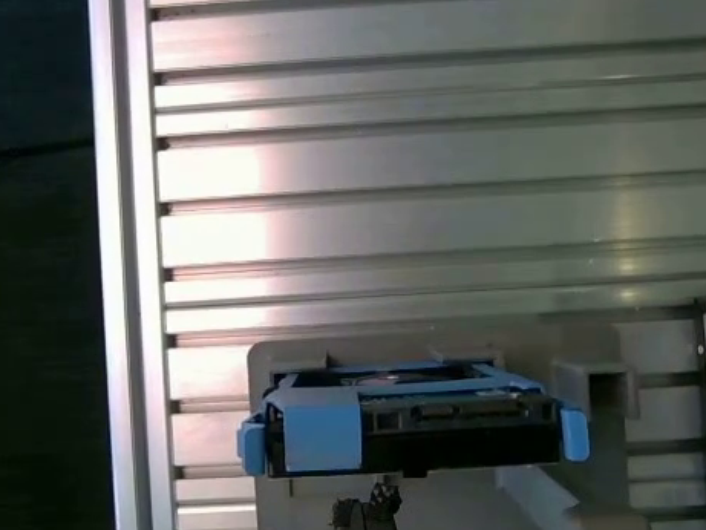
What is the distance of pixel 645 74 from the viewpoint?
370mm

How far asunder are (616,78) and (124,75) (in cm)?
29.7

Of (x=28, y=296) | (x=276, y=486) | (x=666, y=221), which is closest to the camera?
(x=276, y=486)

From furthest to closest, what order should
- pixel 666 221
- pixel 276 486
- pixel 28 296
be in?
1. pixel 28 296
2. pixel 666 221
3. pixel 276 486

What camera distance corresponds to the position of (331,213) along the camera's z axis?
363 millimetres

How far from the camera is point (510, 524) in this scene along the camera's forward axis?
1.148ft

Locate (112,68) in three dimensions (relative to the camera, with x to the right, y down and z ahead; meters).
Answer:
(-0.146, -0.119, 0.365)

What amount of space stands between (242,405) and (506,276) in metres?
0.174

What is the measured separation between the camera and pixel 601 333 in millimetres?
360

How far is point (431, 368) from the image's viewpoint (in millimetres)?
322

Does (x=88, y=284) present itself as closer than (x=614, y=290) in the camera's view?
No

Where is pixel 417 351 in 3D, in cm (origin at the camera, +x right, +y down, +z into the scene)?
(3.7, 5.1, 35.4)

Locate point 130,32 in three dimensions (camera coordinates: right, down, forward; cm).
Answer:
(-13.5, -14.1, 36.7)

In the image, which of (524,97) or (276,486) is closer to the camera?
(276,486)

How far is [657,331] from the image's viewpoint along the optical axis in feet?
1.192

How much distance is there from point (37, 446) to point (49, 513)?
133 mm

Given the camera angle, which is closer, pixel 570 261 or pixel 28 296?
pixel 570 261

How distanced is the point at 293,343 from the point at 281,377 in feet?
0.126

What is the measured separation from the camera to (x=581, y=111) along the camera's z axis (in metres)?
0.369

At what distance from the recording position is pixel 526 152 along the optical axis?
367mm

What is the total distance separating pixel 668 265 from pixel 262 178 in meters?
0.247

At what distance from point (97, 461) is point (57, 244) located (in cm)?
43.1

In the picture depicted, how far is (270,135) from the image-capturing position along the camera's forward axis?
365mm
